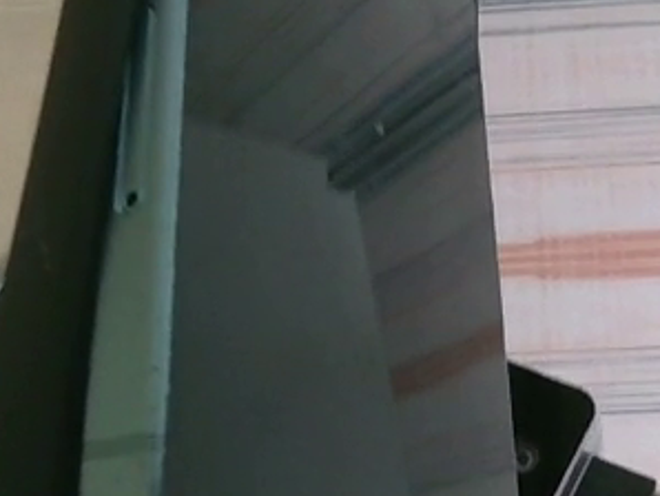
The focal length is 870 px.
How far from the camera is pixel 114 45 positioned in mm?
71

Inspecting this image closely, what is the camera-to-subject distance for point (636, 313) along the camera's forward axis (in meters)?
0.62

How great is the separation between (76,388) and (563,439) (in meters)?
0.14

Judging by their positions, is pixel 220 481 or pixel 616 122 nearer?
pixel 220 481

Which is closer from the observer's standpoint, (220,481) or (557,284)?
(220,481)

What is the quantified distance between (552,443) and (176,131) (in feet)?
0.47

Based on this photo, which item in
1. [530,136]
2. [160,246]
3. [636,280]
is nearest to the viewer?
[160,246]

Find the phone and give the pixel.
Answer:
(313, 164)

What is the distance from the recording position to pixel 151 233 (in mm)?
68

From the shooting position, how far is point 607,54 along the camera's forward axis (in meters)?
0.68

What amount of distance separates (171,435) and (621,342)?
1.981ft

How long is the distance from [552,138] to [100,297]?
0.64 metres

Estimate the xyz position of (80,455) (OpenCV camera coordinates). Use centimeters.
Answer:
(-1.8, 1.5, 6.6)

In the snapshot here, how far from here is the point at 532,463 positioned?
0.617ft

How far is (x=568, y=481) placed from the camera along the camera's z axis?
7.31 inches

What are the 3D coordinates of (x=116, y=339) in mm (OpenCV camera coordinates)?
(-16, 7, 67)

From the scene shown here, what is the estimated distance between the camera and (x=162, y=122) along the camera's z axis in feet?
0.23

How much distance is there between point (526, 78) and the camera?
2.267ft
